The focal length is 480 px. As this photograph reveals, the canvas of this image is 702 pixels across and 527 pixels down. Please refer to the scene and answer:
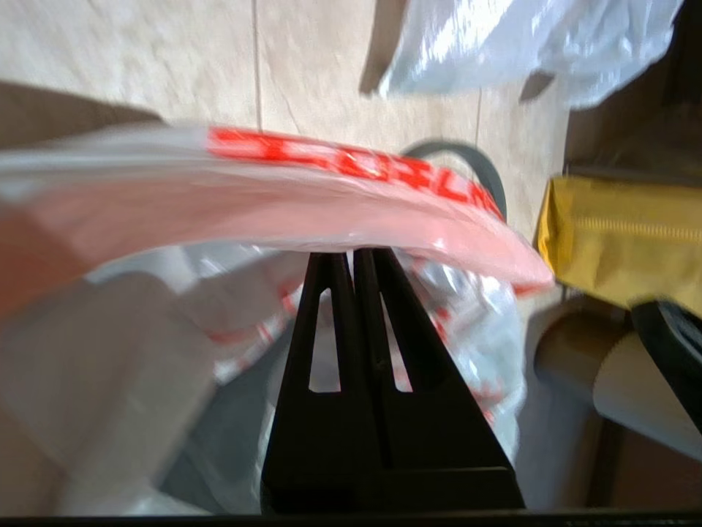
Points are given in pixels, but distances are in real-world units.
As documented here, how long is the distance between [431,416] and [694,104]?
97.2 cm

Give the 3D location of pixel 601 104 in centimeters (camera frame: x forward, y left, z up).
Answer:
(74.6, -37.1, 23.8)

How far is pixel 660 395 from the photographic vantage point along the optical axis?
675 millimetres

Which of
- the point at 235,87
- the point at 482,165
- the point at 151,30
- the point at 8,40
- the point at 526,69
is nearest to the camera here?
the point at 8,40

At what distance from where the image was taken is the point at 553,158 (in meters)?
0.71

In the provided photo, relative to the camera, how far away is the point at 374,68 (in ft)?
1.52

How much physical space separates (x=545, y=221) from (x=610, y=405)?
288mm

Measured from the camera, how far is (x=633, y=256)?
66.2cm

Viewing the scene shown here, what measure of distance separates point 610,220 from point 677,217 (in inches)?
2.86

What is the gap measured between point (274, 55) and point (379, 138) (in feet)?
0.47

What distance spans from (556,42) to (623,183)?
24.7 centimetres

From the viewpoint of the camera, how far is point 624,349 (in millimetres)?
739

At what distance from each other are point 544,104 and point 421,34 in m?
0.30

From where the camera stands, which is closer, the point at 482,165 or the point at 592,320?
the point at 482,165

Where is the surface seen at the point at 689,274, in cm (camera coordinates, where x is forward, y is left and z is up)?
(62.7, -41.8, -1.3)

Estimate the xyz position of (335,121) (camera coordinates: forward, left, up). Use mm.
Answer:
(450, 16, 134)

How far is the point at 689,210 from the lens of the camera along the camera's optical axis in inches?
23.96

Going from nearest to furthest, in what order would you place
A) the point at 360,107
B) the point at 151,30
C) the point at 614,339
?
the point at 151,30, the point at 360,107, the point at 614,339

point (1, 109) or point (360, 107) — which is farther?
point (360, 107)

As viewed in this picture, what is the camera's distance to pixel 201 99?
0.36 meters

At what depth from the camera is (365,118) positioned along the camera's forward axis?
1.550ft

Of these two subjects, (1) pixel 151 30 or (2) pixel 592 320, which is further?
(2) pixel 592 320

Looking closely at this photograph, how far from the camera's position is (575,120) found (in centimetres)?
71.3
